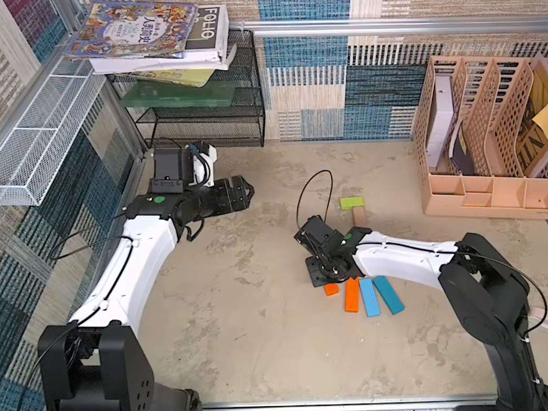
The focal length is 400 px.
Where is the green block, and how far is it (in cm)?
(347, 203), 108.8 cm
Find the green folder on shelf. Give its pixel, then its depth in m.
(142, 93), 1.012 m
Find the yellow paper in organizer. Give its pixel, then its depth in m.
(545, 118), 0.918 m
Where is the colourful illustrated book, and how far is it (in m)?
(138, 31), 0.826 m
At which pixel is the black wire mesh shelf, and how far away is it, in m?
(233, 125), 1.214 m
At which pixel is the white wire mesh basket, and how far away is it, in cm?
(25, 168), 72.0 cm
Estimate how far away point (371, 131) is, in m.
1.255
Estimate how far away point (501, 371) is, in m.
0.614
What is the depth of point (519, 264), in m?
0.975
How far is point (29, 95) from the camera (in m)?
0.781
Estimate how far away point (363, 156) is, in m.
1.217
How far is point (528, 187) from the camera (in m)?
1.015
